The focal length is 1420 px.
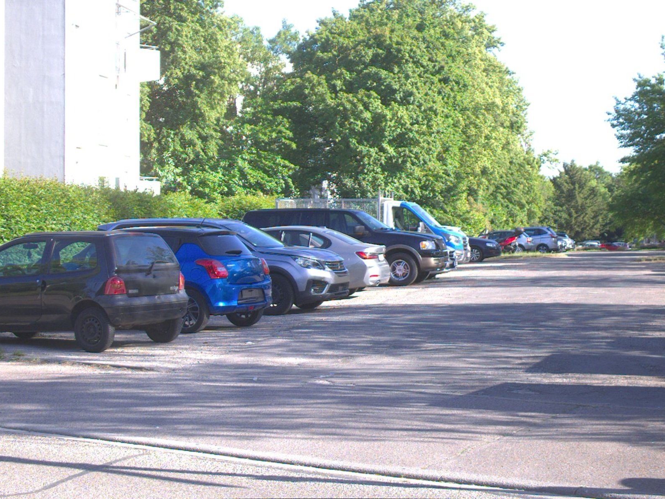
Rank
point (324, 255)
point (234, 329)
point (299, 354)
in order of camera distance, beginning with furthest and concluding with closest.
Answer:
point (324, 255) → point (234, 329) → point (299, 354)

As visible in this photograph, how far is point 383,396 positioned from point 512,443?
238 cm

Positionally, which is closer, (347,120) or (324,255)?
(324,255)

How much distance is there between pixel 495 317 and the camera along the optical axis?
70.1ft

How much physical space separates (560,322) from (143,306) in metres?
6.22

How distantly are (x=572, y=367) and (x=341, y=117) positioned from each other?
61227 millimetres

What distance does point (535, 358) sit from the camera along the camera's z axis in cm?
1562

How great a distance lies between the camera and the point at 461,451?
34.0 ft

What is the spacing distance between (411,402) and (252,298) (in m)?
7.65

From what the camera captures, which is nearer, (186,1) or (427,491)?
(427,491)

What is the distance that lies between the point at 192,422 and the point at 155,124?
60.1 metres

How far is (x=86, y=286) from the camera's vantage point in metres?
17.2

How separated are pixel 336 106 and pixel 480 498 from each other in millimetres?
67513

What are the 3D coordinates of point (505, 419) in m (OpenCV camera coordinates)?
(1.41, 1.38, 11.66)

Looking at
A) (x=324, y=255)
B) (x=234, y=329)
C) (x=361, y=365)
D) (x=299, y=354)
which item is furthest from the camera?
(x=324, y=255)

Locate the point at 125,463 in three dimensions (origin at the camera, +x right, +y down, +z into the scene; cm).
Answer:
(-146, 150, 1005)

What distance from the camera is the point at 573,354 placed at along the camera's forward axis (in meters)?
15.9

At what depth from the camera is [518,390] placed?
13.1 m

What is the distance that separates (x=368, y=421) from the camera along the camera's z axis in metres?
11.7

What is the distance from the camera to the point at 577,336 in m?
18.1

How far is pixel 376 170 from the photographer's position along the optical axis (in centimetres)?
7615

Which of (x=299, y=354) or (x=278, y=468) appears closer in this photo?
(x=278, y=468)

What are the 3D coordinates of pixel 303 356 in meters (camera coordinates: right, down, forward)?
(-0.33, 1.21, 16.16)
